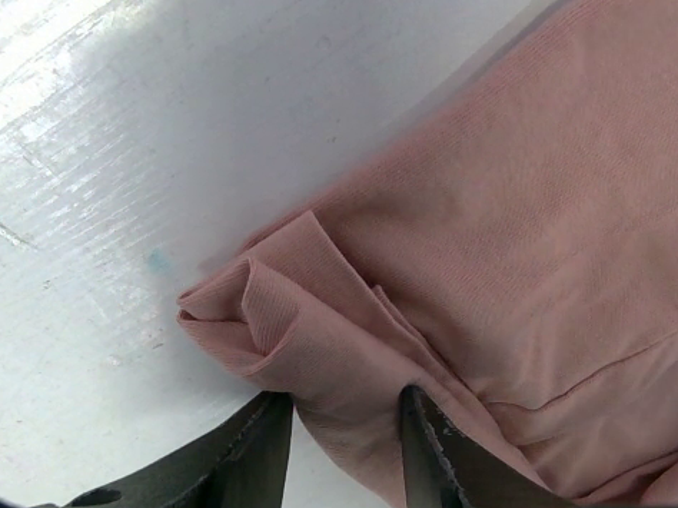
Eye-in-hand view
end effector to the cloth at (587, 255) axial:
1.0 inches
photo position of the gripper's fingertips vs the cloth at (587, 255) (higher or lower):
lower
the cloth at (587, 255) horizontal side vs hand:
right
